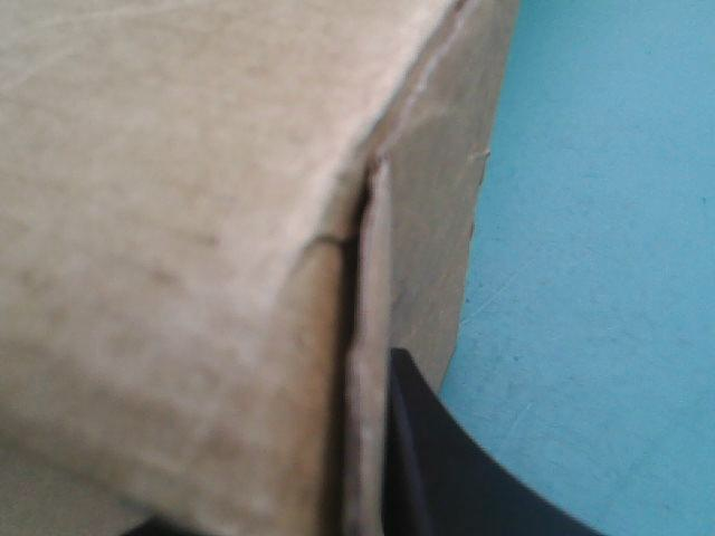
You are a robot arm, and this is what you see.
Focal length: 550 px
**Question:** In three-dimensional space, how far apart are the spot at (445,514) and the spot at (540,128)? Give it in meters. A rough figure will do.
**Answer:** Approx. 0.25 m.

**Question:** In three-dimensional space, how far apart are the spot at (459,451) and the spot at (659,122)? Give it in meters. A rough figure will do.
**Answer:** Approx. 0.25 m.

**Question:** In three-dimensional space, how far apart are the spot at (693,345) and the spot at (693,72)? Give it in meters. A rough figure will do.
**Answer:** Approx. 0.14 m.

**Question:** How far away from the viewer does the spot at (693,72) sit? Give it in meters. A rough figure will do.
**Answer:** Approx. 0.28 m.

